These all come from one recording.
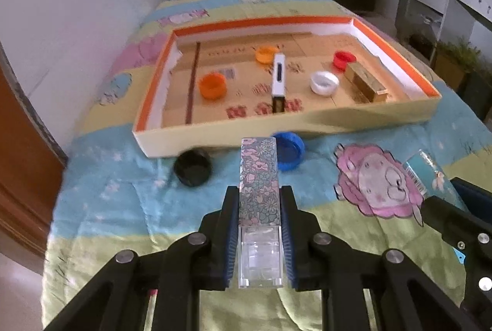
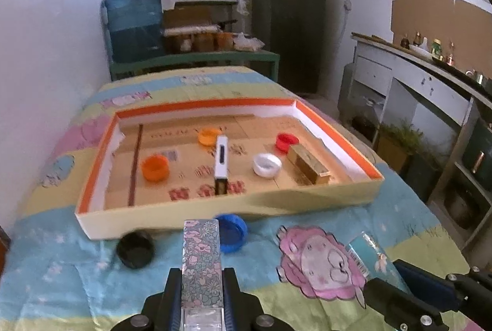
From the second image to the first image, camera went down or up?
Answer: down
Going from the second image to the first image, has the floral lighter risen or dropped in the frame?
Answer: risen
